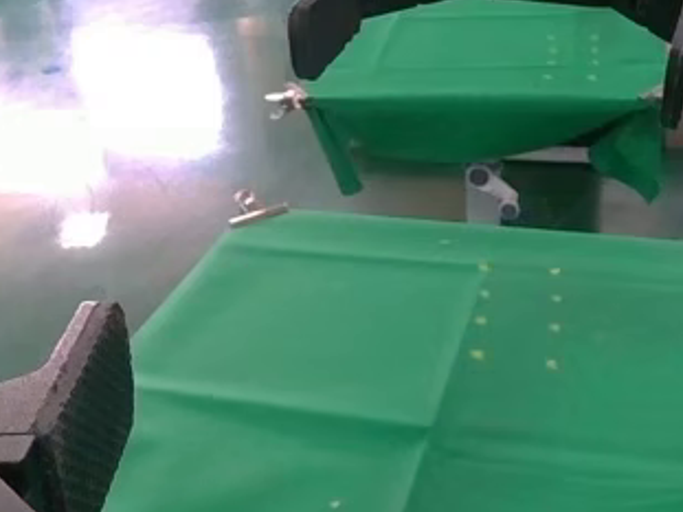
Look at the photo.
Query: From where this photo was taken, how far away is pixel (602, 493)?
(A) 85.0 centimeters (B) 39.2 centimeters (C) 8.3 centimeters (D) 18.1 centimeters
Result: A
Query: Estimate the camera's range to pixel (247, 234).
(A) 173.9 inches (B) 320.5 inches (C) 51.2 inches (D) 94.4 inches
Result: C
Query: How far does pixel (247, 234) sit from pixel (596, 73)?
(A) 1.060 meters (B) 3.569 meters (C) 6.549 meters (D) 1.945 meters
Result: A
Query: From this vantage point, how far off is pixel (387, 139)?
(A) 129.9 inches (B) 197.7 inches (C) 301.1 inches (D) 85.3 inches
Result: D
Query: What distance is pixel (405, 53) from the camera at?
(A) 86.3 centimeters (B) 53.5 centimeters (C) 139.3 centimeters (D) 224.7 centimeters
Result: D
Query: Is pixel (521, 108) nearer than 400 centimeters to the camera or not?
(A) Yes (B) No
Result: A
